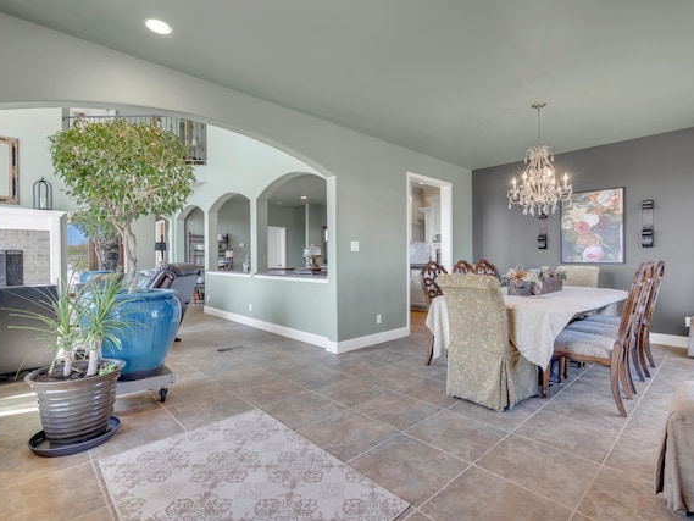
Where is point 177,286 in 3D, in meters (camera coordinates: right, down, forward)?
(-2.09, 0.32, 4.59)

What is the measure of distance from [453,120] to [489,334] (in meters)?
2.57

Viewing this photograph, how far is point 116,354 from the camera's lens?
279 centimetres

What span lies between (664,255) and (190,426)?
556 cm

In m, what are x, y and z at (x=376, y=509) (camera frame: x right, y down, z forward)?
(0.14, 1.13, 1.65)

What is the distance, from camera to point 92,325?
7.84ft

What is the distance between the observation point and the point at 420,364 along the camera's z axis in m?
3.85

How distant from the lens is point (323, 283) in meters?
4.57

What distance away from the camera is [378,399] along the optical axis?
2.90 meters

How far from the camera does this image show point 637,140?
466 cm

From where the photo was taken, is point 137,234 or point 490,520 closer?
point 490,520

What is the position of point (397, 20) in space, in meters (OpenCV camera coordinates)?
(0.33, -1.57, 2.37)

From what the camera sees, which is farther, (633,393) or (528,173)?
(528,173)

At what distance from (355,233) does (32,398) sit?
3359 millimetres

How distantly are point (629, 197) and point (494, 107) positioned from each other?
256cm

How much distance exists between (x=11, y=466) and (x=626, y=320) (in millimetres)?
3962

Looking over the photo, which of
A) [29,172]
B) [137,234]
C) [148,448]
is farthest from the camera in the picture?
[137,234]

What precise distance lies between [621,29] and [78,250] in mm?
10627

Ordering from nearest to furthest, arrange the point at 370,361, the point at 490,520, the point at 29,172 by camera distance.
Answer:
the point at 490,520
the point at 370,361
the point at 29,172

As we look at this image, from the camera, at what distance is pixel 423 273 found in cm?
384

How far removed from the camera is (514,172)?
5857mm

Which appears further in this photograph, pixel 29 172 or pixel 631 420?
pixel 29 172

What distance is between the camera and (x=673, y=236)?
440 centimetres
